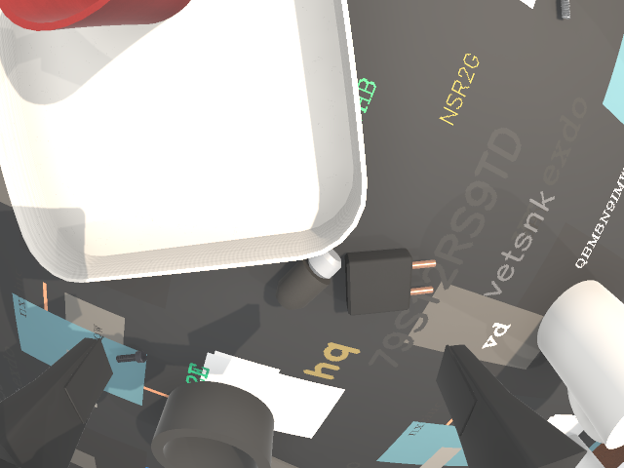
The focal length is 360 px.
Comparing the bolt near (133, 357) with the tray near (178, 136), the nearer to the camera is the tray.
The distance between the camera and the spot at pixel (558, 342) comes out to 21.7 centimetres.
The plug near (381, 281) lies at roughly 20.5 centimetres from the camera.
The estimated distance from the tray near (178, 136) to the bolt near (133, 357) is 17.1 centimetres.
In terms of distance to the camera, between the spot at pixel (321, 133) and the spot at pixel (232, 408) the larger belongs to the spot at pixel (232, 408).
